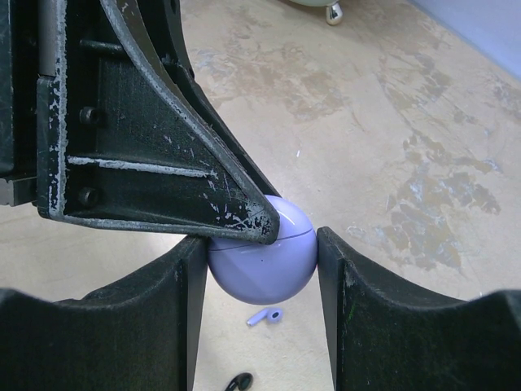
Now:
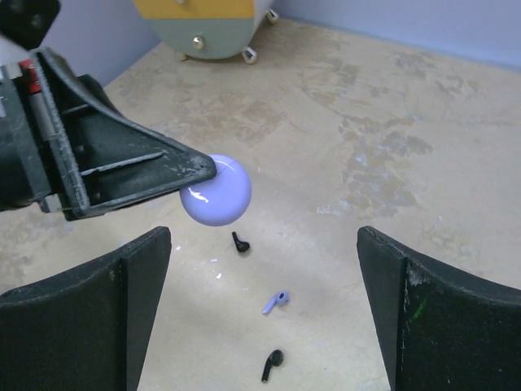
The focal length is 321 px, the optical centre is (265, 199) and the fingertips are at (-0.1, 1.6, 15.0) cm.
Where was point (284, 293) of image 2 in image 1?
[279, 313]
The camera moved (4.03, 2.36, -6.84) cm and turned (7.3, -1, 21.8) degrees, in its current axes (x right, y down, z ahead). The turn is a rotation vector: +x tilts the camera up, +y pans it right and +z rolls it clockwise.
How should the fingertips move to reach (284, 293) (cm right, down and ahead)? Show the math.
Match in image 1: (279, 313)
Lens distortion: small
Without the rotation = (279, 313) rotated by (-7.3, 1, -21.8) degrees = (337, 345)
Shift in x = 337 − 284 = 53 px
Pixels from centre = 337 − 265 = 72 px
Depth = (focal length × move right − pixels from centre × move ahead) / shift = (321 × 4.03 − 72 × (-6.84)) / 53 = (1293.63 − (-492.48)) / 53 = 1786.11 / 53 = 33.7 cm
Right of the camera = (x − centre x) × depth / focal length = (284 − 265) × 33.7 / 321 = 2.0 cm
Down from the camera = (y − centre y) × depth / focal length = (293 − 199) × 33.7 / 321 = 9.9 cm
Offset = (right, down, depth) − fingertips = (2.0, 9.9, 33.7) − (-0.1, 1.6, 15.0) = (2.1, 8.3, 18.7) cm
Would the fingertips close on that exact spot? no
